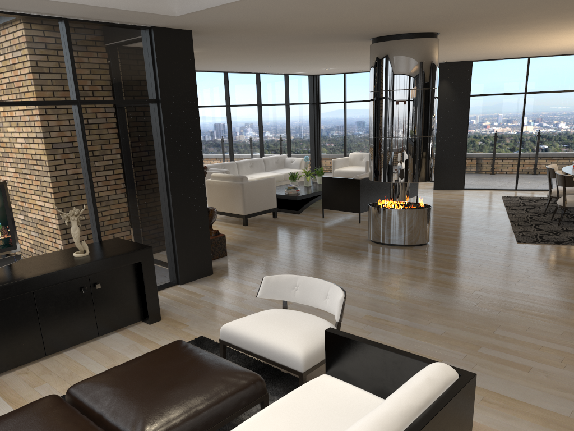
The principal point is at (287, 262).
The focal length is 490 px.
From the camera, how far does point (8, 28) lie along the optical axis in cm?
409

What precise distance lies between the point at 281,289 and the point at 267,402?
1.10 m

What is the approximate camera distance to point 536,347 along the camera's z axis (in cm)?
395

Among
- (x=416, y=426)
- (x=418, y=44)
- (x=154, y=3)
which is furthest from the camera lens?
(x=418, y=44)

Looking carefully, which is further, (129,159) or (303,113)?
(303,113)

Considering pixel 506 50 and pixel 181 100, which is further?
pixel 506 50

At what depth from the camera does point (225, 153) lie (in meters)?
11.1

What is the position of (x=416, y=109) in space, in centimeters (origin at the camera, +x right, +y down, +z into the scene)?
(167, -197, 636)

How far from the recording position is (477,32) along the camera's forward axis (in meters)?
6.28

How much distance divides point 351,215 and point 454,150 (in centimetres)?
364

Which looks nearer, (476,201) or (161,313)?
(161,313)

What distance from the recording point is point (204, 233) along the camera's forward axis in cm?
586

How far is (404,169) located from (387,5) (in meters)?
2.53

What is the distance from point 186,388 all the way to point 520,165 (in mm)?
10267

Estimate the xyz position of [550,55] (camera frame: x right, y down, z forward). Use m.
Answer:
(5.31, -4.18, 9.97)

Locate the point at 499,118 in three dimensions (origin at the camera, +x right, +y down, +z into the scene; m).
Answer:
(4.57, -3.12, 10.66)

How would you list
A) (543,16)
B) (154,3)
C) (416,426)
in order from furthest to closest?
(543,16) > (154,3) > (416,426)

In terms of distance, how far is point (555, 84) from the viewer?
10123 mm

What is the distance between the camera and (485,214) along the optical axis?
8.70 metres

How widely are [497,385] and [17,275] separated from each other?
3.67 metres

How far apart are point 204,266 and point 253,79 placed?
22.7 feet

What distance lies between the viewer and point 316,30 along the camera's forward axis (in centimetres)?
558

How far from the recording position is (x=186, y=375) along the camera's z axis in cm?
279
